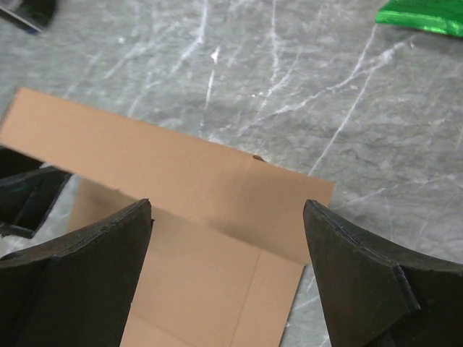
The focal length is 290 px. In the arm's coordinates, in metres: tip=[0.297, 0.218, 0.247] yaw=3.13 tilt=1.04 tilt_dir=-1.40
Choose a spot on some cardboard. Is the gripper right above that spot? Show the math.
Cardboard: pixel (227, 256)
Going straight down, the gripper lands at: (250, 207)
Gap right in the picture ≈ -0.084 m
Gap up in the picture ≈ -0.064 m
Picture right, in the arm's axes = (cos(yaw), sin(yaw)) = (cos(3.13), sin(3.13)) = (-1.000, 0.012)
Picture up, in the arm's axes = (-sin(yaw), cos(yaw)) = (-0.012, -1.000)
Move = gap right × picture right + gap up × picture up = -0.084 × (-1.000, 0.012) + (-0.064) × (-0.012, -1.000) = (0.085, 0.063) m
New position = tip + move = (0.297, 0.218) + (0.085, 0.063) = (0.382, 0.281) m
Distance to move = √(0.085² + 0.063²) = 0.106 m
Lined up (within 0.02 m)? 0.106 ≥ 0.02, so no
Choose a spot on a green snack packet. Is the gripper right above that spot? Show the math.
Green snack packet: pixel (436, 16)
Going straight down, the gripper lands at: (250, 207)
Gap right in the picture ≈ 0.166 m
Gap up in the picture ≈ 0.199 m
Picture right, in the arm's axes = (cos(yaw), sin(yaw)) = (cos(3.13), sin(3.13)) = (-1.000, 0.012)
Picture up, in the arm's axes = (-sin(yaw), cos(yaw)) = (-0.012, -1.000)
Move = gap right × picture right + gap up × picture up = 0.166 × (-1.000, 0.012) + 0.199 × (-0.012, -1.000) = (-0.168, -0.197) m
New position = tip + move = (0.297, 0.218) + (-0.168, -0.197) = (0.129, 0.021) m
Distance to move = √((-0.168)² + (-0.197)²) = 0.259 m
Lined up (within 0.02 m)? 0.259 ≥ 0.02, so no
